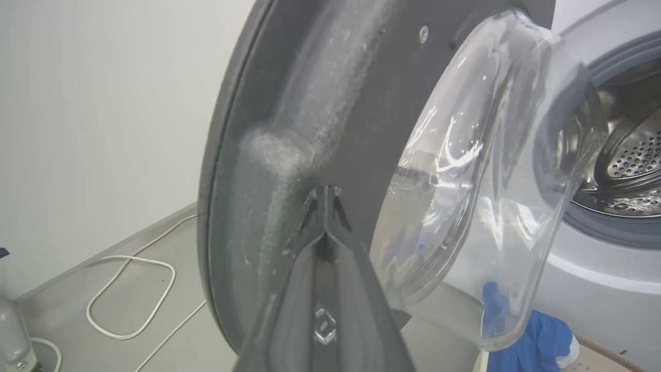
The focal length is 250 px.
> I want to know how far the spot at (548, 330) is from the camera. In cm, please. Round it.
approx. 44 cm
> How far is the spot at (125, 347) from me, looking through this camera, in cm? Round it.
approx. 57 cm
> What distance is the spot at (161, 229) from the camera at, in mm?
approx. 903 mm
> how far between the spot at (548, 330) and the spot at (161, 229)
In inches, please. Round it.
approx. 44 in
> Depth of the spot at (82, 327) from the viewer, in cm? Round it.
approx. 61 cm
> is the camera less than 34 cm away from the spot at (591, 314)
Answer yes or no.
no
